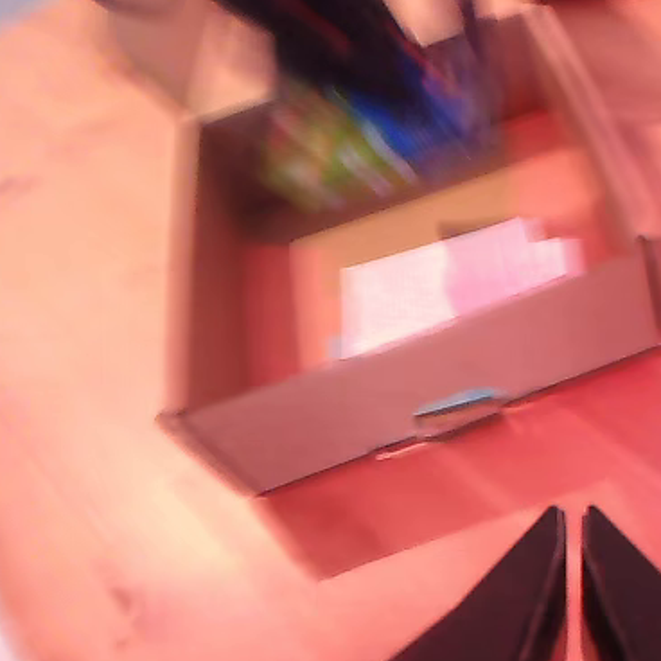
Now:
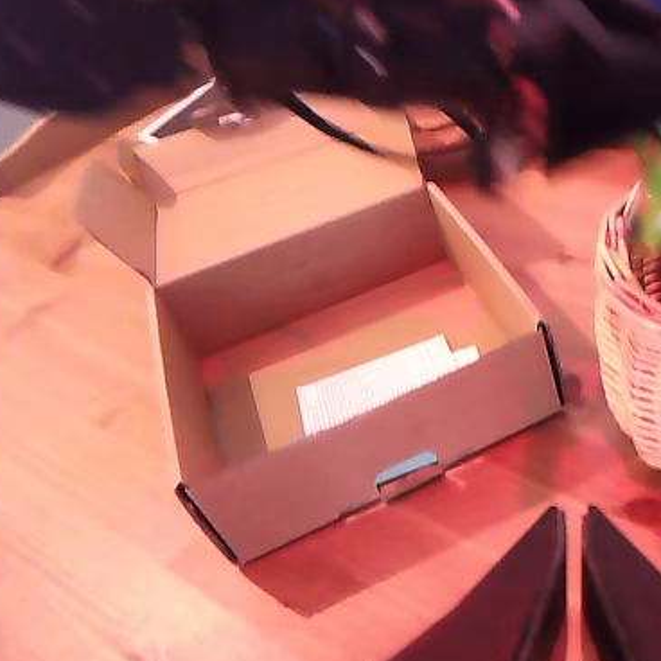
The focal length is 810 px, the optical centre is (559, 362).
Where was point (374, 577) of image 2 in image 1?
[399, 542]
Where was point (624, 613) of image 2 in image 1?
on the gripper
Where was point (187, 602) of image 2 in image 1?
[188, 533]
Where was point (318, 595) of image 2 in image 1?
[332, 554]
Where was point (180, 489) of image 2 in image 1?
[162, 418]
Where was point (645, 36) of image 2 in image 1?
out of view
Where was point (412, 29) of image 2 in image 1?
moved
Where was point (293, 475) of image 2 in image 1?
[304, 409]
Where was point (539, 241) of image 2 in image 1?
out of view
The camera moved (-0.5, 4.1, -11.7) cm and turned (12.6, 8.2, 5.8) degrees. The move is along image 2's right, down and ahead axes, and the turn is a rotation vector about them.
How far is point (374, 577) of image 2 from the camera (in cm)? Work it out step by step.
In image 1: (399, 542)
Lens distortion: small
Corrected for the turn = (399, 542) rotated by (-12.6, -8.2, -5.8) degrees = (287, 778)
Shift in y = 778 - 577 = 201 px
Pixels from centre = 778 - 362 = 416 px
Depth = (focal length * move down - pixels from centre * move ahead) / shift = (810 * 4.1 - 416 * (-11.7)) / 201 = (3321 - (-4867.2)) / 201 = 8188.2 / 201 = 40.7 cm
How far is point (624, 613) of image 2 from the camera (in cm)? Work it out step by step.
In image 1: it moves with the camera, so can't triangulate
Depth ~ 9.4 cm
